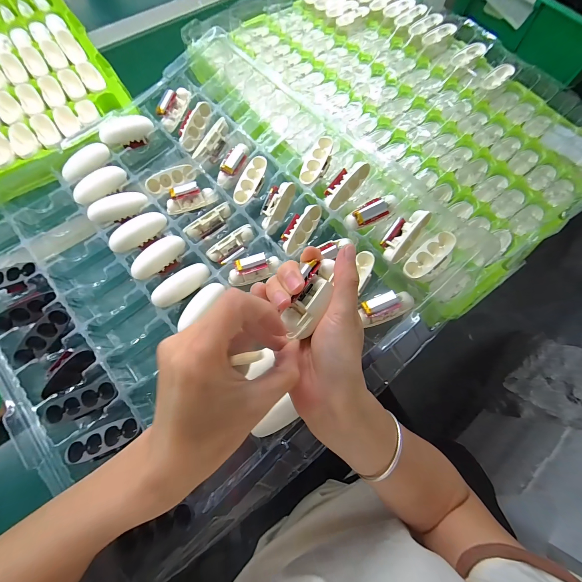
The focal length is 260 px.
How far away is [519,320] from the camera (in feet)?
3.638

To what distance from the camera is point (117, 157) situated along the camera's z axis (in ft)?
1.105

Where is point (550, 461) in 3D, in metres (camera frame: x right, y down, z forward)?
(0.591, 0.387, 0.587)

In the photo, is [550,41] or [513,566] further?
[550,41]

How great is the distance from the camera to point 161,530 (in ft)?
0.718

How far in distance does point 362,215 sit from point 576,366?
98.4 cm

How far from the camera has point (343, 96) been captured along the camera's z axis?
0.402 meters

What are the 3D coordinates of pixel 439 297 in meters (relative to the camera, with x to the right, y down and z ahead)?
(0.170, 0.007, 0.295)

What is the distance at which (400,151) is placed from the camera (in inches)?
14.43

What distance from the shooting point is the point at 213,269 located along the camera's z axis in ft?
0.967

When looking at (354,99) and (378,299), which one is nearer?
(378,299)

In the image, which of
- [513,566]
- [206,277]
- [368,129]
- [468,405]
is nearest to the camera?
[513,566]

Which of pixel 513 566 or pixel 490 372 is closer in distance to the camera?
pixel 513 566

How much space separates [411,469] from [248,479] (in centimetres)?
14.1

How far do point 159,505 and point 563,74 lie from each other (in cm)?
76.5

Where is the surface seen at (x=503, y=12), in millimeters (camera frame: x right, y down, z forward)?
(371, -486, 450)

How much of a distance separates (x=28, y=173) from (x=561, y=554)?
3.379 ft

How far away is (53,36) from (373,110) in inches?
21.28

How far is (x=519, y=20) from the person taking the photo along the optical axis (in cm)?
43.5

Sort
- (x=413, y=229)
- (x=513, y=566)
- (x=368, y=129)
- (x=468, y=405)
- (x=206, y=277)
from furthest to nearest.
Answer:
(x=468, y=405), (x=368, y=129), (x=206, y=277), (x=413, y=229), (x=513, y=566)

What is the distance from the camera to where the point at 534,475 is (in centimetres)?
58.9

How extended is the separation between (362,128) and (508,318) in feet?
3.773

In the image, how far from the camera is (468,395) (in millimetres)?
888
